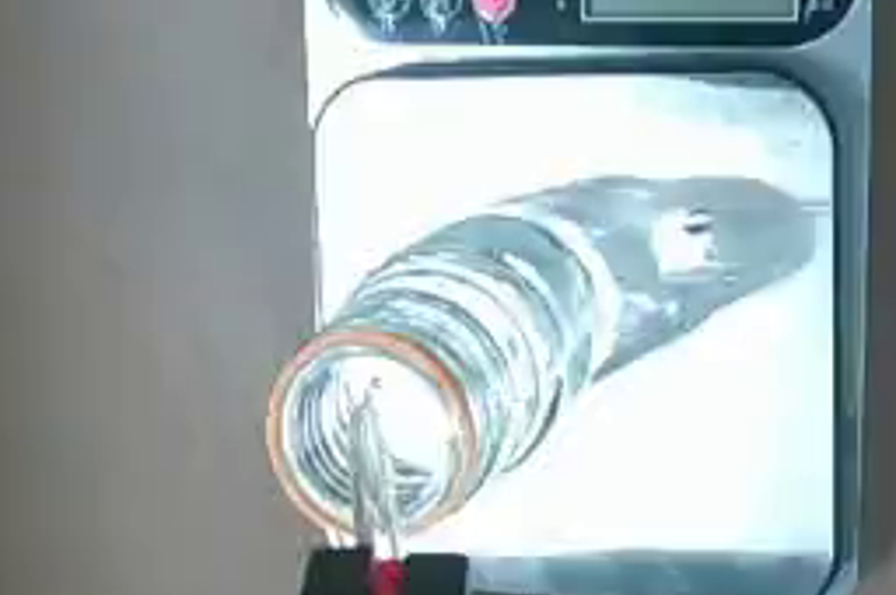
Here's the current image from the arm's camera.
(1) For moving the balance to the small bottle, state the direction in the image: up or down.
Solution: Down.
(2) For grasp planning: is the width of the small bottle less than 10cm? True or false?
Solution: True.
